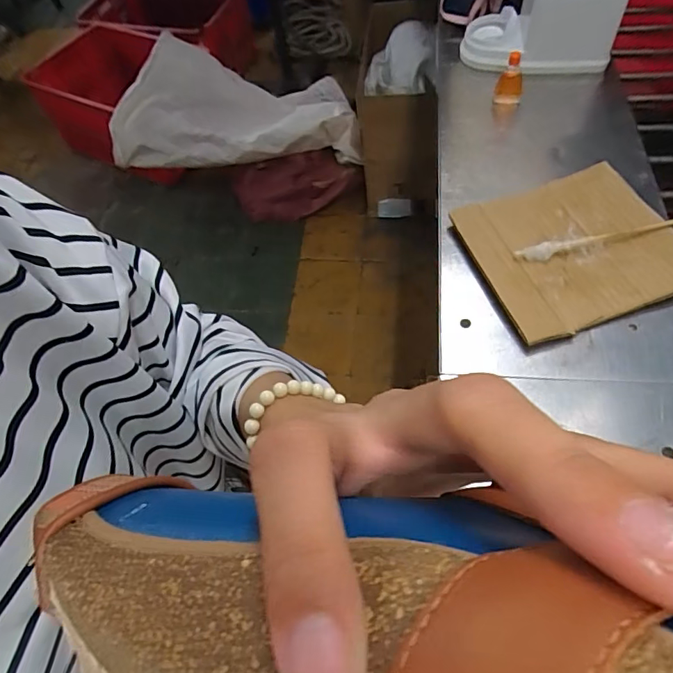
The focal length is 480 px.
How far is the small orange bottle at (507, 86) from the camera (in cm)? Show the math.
Opposite edges: (519, 51), (500, 113)
True size ≈ 8.3 cm
Size in pixels = √((519 - 500)² + (113 - 51)²) = 65 px
Distance = focal length · true size / size in pixels = 480 · 8.3 / 65 = 61.3 cm
